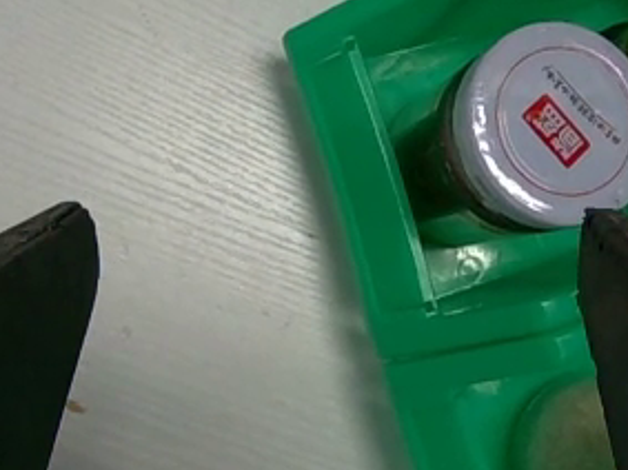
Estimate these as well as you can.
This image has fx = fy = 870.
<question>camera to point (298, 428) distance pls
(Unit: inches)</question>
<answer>Its depth is about 12.9 in.</answer>
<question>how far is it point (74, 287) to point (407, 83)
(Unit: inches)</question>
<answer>Just about 8.7 in.</answer>
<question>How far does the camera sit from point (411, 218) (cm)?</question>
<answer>It's about 29.6 cm away.</answer>
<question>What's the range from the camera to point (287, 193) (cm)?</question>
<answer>33.1 cm or so.</answer>
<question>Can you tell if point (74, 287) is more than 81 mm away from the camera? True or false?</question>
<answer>true</answer>
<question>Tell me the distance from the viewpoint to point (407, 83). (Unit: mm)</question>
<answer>Looks like 340 mm.</answer>
